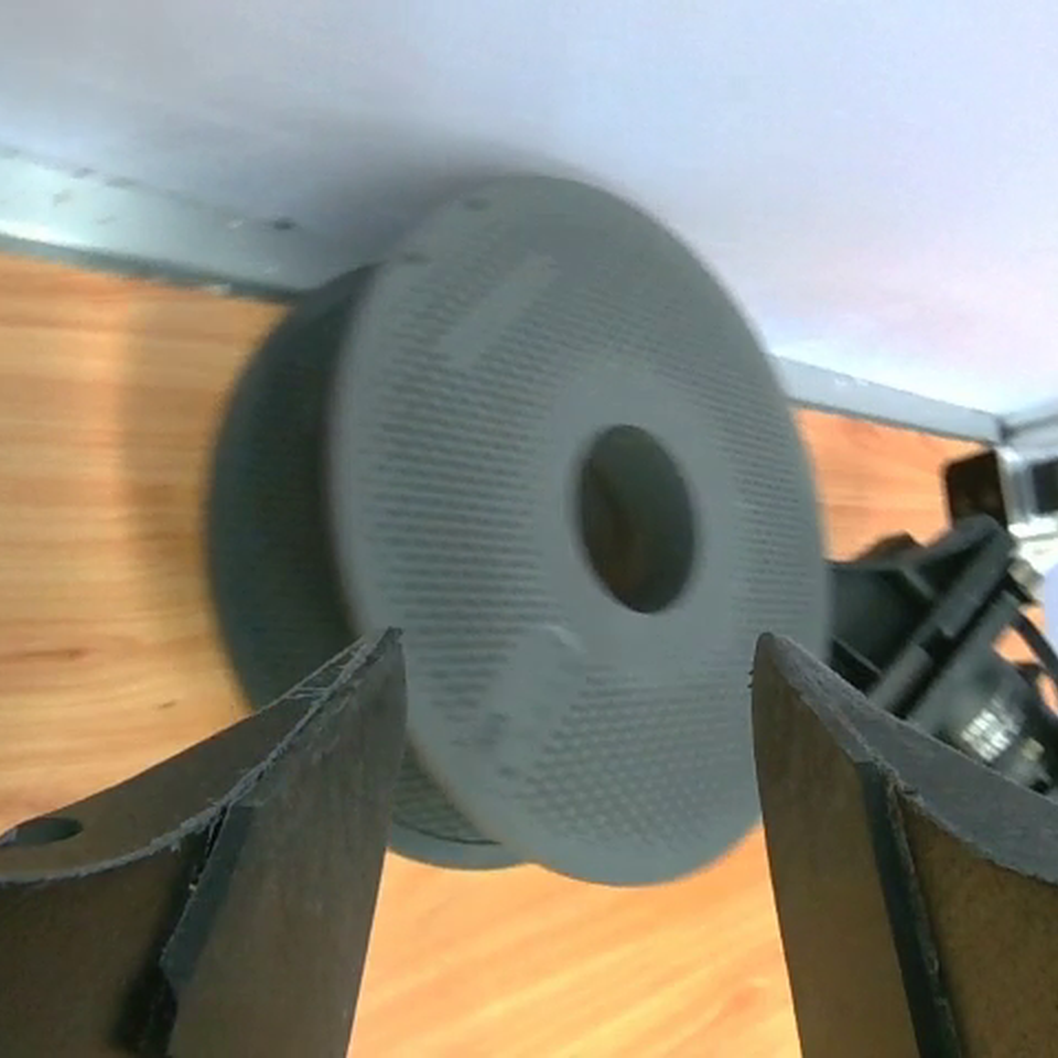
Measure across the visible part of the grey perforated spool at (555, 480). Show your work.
True span ≈ 18.1 cm
Endpoints: (433, 214), (726, 849)
Span in pixels = √((726 - 433)² + (849 - 214)²) = 699 px
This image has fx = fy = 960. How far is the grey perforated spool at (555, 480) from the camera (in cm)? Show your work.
Distance from the camera = focal length × true span / span in pixels = 960 × 18.1 / 699 = 24.9 cm
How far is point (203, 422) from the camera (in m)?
0.250
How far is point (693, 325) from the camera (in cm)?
29.6
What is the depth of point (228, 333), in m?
0.259
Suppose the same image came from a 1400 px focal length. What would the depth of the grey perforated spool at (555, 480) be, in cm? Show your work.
Distance from the camera = focal length × true span / span in pixels = 1400 × 18.1 / 699 = 36.3 cm
